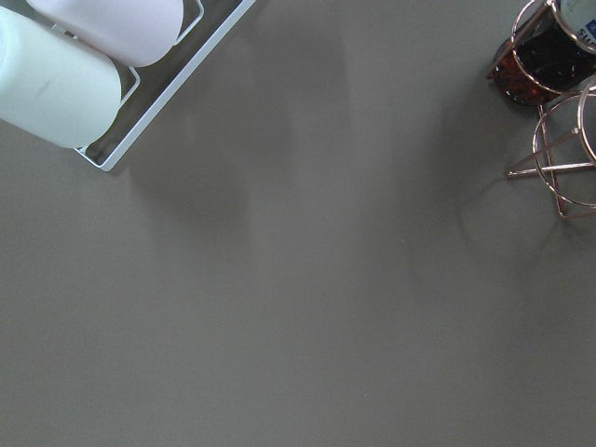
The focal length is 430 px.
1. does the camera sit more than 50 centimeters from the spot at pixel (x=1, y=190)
No
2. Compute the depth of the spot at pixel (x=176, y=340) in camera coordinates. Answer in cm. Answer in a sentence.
The distance from the camera to the spot at pixel (x=176, y=340) comes out to 36.7 centimeters.
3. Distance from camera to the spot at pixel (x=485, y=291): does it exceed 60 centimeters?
No
